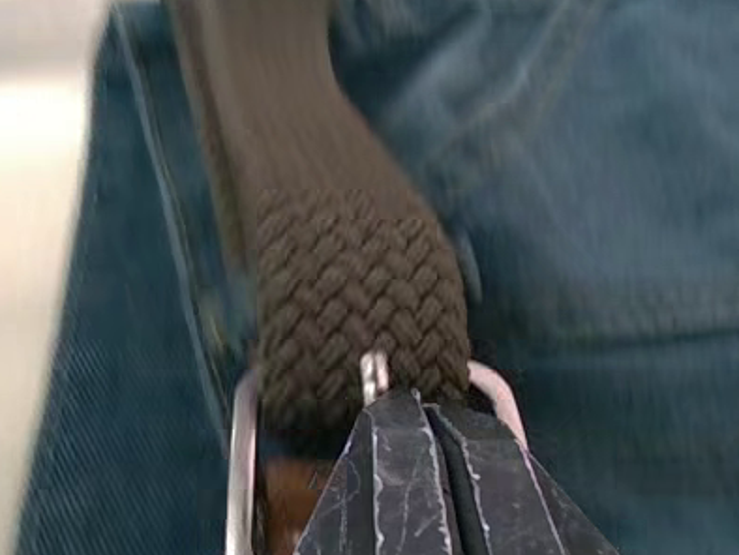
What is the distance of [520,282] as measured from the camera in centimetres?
14.7

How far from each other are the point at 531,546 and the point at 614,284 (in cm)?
9.5

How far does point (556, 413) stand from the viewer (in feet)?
0.411

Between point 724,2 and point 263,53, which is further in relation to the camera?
point 724,2

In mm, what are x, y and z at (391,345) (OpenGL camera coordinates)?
(3, -10, -100)

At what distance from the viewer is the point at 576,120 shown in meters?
0.186

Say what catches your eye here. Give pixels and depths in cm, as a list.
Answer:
- buckle (248, 525): 9.2 cm

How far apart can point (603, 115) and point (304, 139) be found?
9.0 cm

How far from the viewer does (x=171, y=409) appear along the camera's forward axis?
0.131m

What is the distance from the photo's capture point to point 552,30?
219 millimetres

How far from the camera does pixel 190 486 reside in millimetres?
119

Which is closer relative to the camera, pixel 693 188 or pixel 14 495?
pixel 14 495

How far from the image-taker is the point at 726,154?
175mm

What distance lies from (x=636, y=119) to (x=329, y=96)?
8.4 cm

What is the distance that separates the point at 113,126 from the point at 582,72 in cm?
12.4

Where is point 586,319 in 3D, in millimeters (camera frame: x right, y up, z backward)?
(42, -8, -141)

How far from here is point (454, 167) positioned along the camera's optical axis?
0.171 m

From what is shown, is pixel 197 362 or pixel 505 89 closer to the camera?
pixel 197 362
